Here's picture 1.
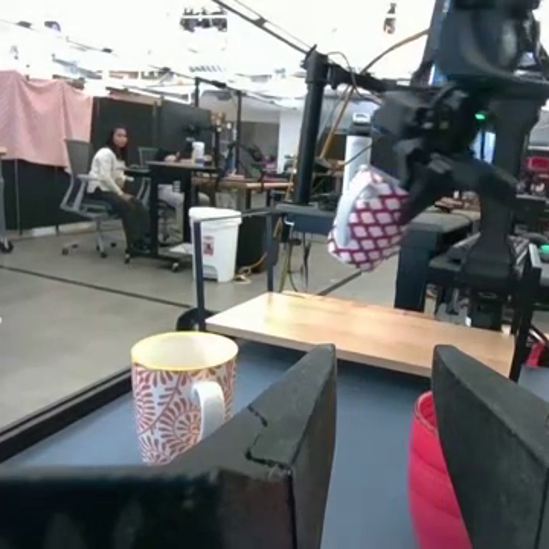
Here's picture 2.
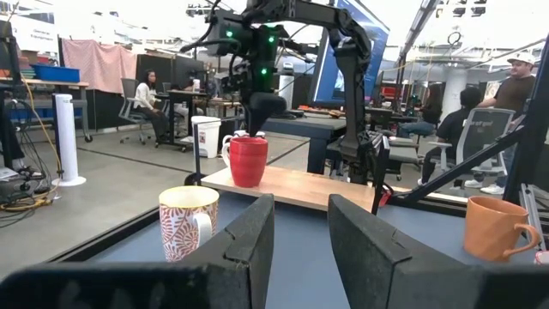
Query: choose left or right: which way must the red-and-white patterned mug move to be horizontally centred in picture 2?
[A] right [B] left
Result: A
